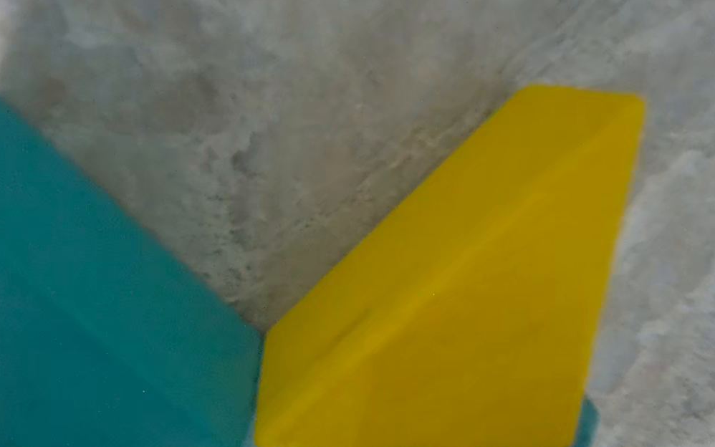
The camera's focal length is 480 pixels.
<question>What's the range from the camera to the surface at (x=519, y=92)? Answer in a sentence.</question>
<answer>The z-distance from the camera to the surface at (x=519, y=92) is 3.1 in.</answer>
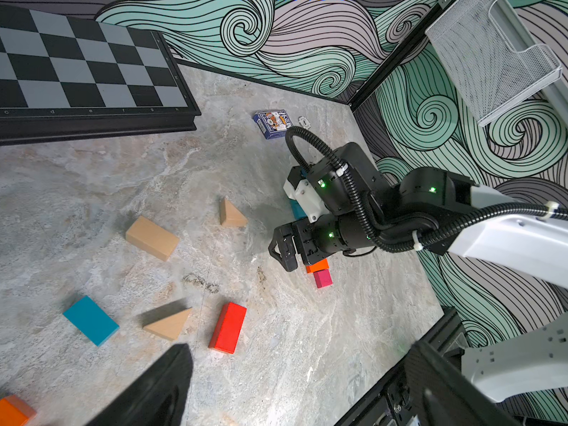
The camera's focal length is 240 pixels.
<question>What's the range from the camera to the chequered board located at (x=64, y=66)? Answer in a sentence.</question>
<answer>The z-distance from the camera to the chequered board located at (x=64, y=66) is 14.0 in.</answer>
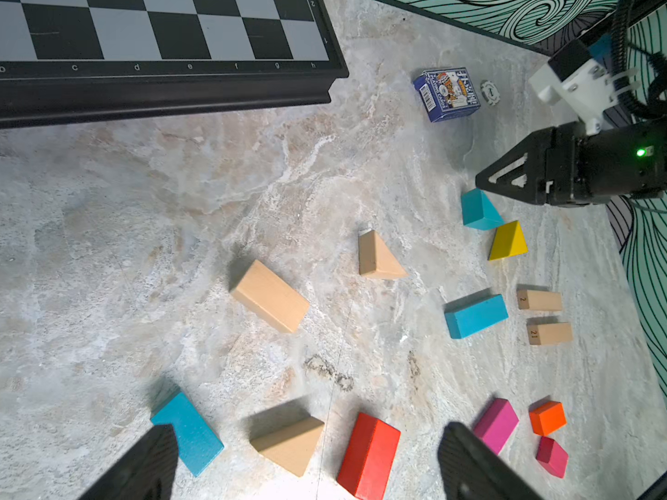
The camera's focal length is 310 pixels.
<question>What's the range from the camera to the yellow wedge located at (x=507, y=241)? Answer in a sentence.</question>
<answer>The z-distance from the camera to the yellow wedge located at (x=507, y=241) is 16.6 in.</answer>
